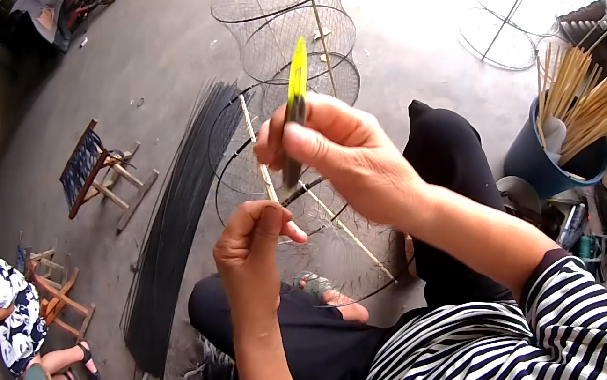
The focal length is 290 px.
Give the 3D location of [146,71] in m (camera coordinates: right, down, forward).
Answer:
(-0.873, -0.665, 1.325)

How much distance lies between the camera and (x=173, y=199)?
0.966 meters

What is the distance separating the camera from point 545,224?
0.501 metres

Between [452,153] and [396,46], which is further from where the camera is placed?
[396,46]

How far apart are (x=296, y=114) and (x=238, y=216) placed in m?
0.115

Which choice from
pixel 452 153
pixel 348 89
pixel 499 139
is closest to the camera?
pixel 452 153

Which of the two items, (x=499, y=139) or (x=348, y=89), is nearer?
(x=499, y=139)

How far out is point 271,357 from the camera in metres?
0.259

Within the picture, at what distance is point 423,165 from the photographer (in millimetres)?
369

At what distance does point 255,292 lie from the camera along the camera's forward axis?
23.6cm

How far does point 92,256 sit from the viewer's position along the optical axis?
1066 mm

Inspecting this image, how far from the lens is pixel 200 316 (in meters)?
0.400

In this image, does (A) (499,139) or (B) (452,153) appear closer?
(B) (452,153)

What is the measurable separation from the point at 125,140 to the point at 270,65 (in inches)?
31.36

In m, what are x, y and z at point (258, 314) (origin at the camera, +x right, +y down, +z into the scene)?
(-0.042, 0.110, 0.241)

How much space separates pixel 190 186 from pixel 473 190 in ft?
2.871

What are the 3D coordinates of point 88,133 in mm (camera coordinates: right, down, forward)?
(-839, -236, 881)

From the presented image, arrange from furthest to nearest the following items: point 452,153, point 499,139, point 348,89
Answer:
point 348,89
point 499,139
point 452,153

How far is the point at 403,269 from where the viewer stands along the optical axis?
0.702 meters

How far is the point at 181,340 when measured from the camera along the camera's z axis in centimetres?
83.6

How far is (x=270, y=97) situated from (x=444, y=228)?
84.8 cm

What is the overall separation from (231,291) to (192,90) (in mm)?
1119

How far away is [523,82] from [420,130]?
0.780 meters
